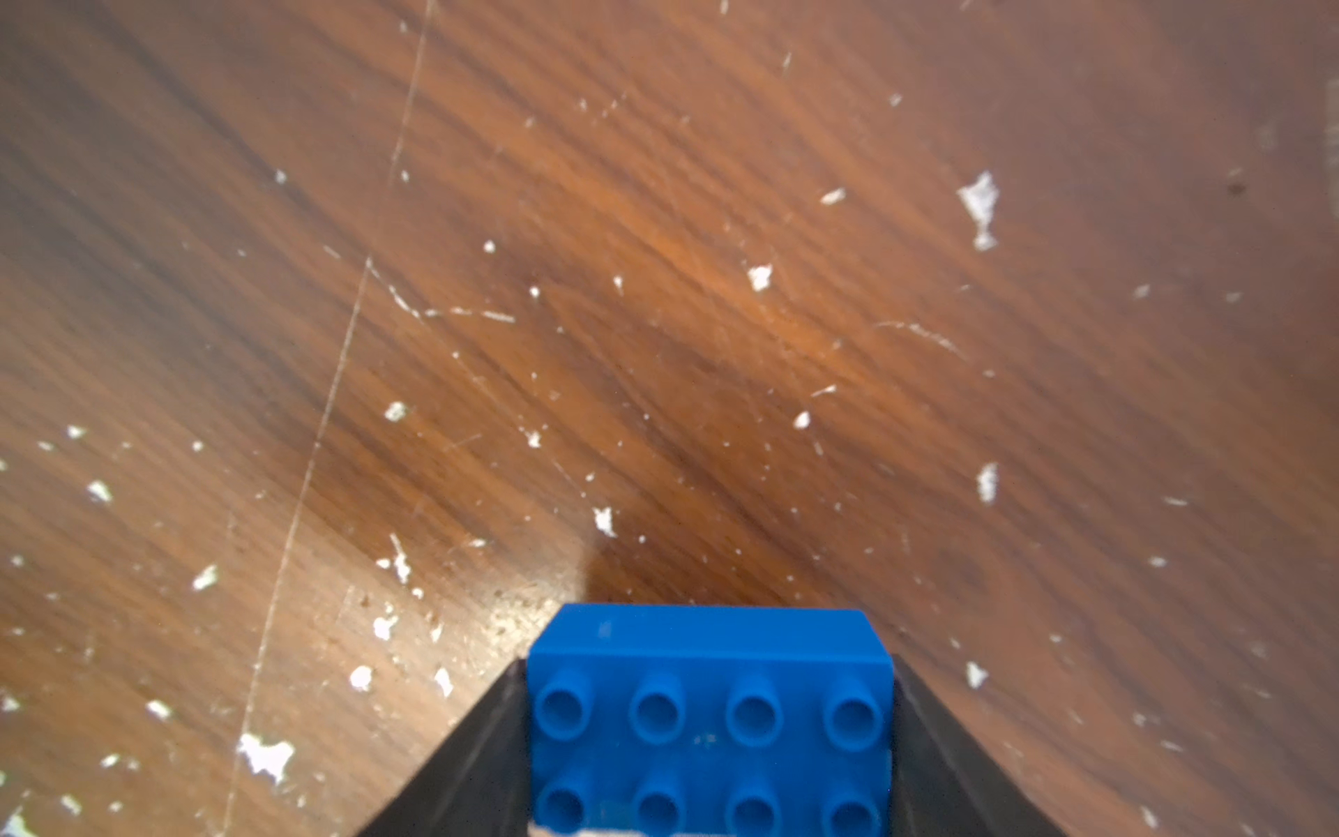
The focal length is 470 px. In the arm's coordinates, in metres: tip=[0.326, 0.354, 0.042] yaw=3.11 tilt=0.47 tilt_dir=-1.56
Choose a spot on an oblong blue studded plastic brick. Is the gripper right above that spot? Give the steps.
Oblong blue studded plastic brick: at (711, 695)
Where the gripper would land: (696, 690)
Error right in the image ≈ 0.003 m
Error up in the image ≈ 0.009 m
Image right, in the arm's axes = (cos(yaw), sin(yaw)) = (cos(3.11), sin(3.11)) = (-1.000, 0.032)
Image up, in the arm's axes = (-sin(yaw), cos(yaw)) = (-0.032, -1.000)
Move = error right × image right + error up × image up = 0.003 × (-1.000, 0.032) + 0.009 × (-0.032, -1.000) = (-0.003, -0.009) m
Target = tip + move = (0.326, 0.354) + (-0.003, -0.009) = (0.323, 0.345) m
Length of the move = √((-0.003)² + (-0.009)²) = 0.009 m
Lined up (within 0.02 m)? 0.009 < 0.02, so yes
